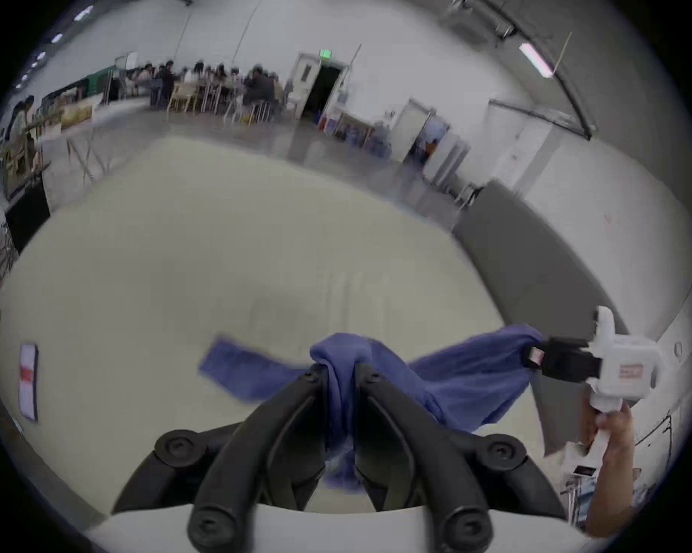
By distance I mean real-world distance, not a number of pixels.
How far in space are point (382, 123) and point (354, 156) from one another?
239.0 centimetres

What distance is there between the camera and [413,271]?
2.652 feet

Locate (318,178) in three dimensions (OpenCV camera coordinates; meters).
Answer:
(-0.148, -0.534, 1.084)

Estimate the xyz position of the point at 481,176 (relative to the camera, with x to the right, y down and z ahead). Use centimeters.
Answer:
(523.1, -383.0, 656.7)

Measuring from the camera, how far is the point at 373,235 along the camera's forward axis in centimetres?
87.4

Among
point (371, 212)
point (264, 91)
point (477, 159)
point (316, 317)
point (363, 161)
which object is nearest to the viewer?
point (316, 317)

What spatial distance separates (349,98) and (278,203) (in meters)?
6.522

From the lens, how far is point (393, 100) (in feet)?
16.308

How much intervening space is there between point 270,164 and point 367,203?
561mm

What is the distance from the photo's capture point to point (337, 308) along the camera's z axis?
53.1 cm

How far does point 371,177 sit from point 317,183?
9.946ft

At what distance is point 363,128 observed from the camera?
529.6cm

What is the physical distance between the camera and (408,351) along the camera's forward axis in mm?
528

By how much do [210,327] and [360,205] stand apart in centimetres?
88.4

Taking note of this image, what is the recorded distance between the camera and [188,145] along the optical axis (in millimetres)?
813

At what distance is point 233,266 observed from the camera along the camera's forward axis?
47.8 cm

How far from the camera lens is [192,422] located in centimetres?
23.4

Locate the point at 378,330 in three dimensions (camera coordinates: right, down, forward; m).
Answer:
(0.083, 0.139, 0.538)

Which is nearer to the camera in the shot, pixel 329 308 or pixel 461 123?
pixel 329 308

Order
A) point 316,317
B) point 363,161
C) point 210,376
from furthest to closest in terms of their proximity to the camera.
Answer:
point 363,161 → point 316,317 → point 210,376

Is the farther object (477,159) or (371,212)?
(477,159)

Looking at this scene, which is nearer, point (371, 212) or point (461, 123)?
point (371, 212)

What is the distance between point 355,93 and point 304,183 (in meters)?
6.295
